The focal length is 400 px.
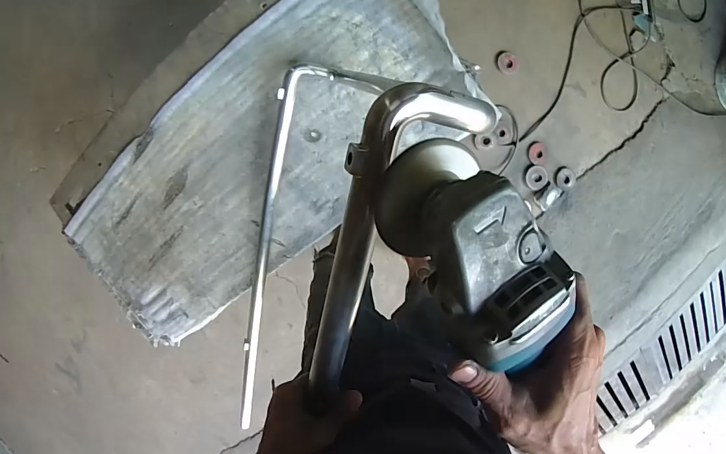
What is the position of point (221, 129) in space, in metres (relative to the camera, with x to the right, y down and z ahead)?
(-0.252, -0.176, 0.669)

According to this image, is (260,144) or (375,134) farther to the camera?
(260,144)

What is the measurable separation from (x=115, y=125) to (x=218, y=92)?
0.242m

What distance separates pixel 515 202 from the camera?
7.24 inches

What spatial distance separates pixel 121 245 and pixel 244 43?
49.3 centimetres

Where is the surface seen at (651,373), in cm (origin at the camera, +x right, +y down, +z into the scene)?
(152.0, 74.6, 157.4)

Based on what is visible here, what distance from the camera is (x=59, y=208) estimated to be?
2.338ft

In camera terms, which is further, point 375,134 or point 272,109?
point 272,109

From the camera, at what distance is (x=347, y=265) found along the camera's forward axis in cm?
27.7

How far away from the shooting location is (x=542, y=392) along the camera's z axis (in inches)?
7.97

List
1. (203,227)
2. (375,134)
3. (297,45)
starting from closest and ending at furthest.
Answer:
(375,134)
(297,45)
(203,227)

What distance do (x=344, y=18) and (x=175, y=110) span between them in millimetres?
348

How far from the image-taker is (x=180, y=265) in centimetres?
75.0

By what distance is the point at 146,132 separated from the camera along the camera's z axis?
0.673 m

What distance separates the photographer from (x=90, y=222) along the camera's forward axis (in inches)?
28.75

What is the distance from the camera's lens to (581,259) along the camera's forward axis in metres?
1.353

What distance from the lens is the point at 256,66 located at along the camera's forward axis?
635 mm

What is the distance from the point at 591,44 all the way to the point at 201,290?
1458 millimetres

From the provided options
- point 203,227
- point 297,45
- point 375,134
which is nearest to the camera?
point 375,134

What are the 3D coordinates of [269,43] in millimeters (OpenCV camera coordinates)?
(-157, -316, 619)

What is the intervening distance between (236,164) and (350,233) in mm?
485

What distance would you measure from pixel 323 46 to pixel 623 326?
60.44 inches
